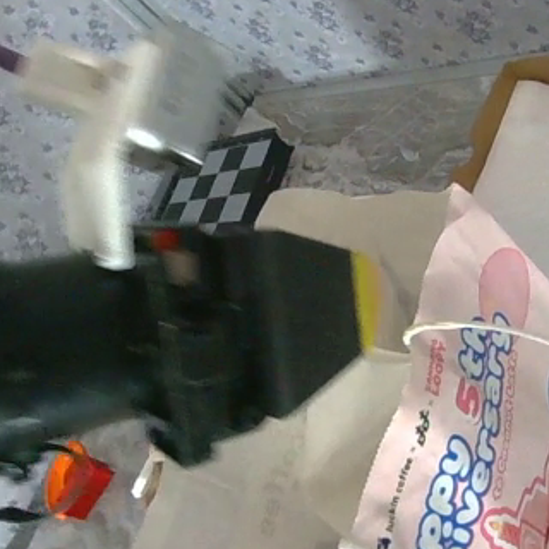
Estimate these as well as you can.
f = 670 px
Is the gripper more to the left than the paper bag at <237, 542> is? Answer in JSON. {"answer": false}
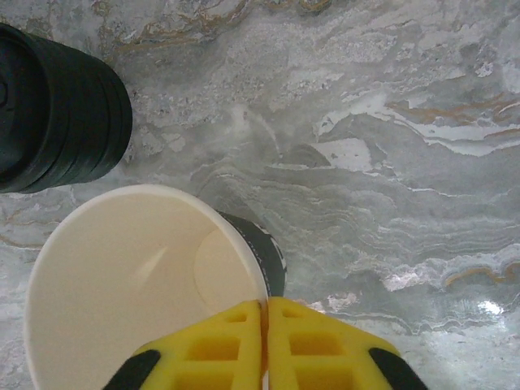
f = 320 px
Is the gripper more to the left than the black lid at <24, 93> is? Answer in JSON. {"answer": false}
